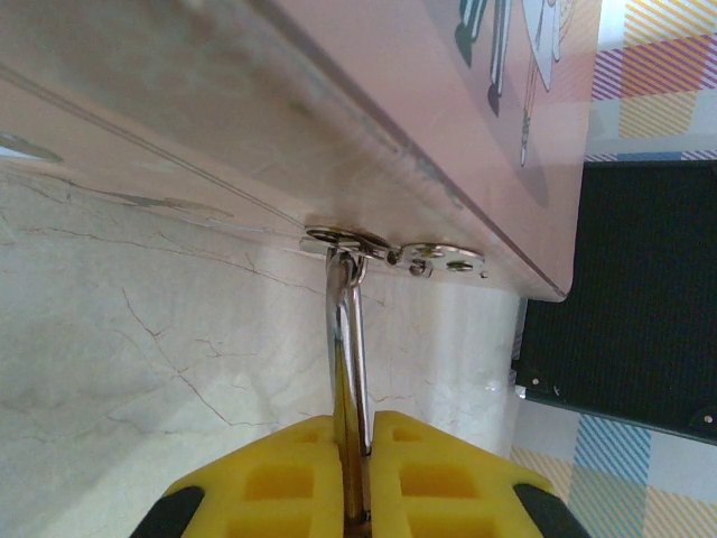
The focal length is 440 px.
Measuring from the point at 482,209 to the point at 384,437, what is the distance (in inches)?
1.69

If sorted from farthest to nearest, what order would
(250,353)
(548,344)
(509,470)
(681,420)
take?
1. (548,344)
2. (681,420)
3. (250,353)
4. (509,470)

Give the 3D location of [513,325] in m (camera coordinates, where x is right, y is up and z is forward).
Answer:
(0.191, -0.065, 0.519)

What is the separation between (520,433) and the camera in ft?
2.154

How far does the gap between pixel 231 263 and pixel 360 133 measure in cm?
10.0

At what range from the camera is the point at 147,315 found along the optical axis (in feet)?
0.374

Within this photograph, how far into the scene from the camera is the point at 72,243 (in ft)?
0.317

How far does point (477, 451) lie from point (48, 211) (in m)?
0.097

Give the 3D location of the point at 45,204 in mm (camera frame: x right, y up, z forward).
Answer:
(-64, 14, 91)

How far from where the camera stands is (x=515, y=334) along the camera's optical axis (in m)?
0.535

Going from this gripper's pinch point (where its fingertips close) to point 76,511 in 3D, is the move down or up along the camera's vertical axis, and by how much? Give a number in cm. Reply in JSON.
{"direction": "down", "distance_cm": 2.2}

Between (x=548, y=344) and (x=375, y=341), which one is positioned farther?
(x=548, y=344)

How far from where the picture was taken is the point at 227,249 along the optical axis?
0.443 ft

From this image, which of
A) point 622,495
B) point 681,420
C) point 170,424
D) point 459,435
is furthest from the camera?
point 622,495

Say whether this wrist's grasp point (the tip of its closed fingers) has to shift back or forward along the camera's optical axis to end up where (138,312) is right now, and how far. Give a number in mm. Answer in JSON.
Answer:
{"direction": "forward", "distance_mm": 19}

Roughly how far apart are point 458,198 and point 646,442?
0.689 metres

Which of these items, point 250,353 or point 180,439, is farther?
point 250,353

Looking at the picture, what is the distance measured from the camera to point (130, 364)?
0.111 metres

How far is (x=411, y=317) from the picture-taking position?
0.262 m

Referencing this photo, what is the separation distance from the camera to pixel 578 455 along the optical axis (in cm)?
61.4

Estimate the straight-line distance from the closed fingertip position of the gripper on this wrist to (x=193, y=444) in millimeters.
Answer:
64

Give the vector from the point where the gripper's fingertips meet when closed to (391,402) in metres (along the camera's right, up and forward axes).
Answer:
(0.021, -0.040, 0.156)

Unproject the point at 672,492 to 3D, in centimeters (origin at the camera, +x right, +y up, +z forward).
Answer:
(40.7, -28.2, 55.4)

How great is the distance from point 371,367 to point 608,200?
0.431 m

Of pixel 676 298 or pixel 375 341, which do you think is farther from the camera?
pixel 676 298

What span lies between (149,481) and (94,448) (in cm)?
2.1

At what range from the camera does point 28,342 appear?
91mm
